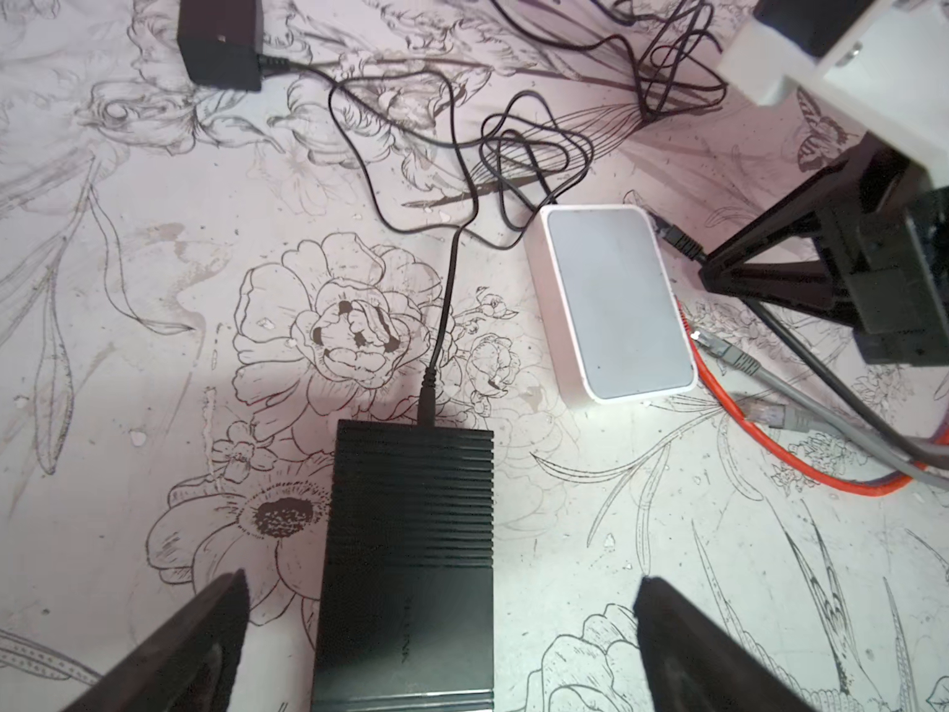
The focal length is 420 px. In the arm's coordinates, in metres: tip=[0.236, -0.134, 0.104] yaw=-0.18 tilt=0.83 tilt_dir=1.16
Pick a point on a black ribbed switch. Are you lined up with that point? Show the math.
Black ribbed switch: pixel (410, 579)
Going straight down, the gripper lands at: (390, 571)
Offset right in the picture: about 0.008 m
Offset up in the picture: about -0.003 m
Picture right, in the arm's axes = (cos(yaw), sin(yaw)) = (cos(-0.18), sin(-0.18)) = (0.984, -0.179)
Picture up, in the arm's axes = (-sin(yaw), cos(yaw)) = (0.179, 0.984)
Move = offset right * picture right + offset up * picture up = 0.008 * (0.984, -0.179) + (-0.003) * (0.179, 0.984) = (0.007, -0.004) m
Target = tip + move = (0.236, -0.134) + (0.007, -0.004) = (0.243, -0.138) m
Length of the move = sqrt(0.007^2 + (-0.004)^2) = 0.008 m
Lined up (within 0.02 m)? 0.008 < 0.02, so yes
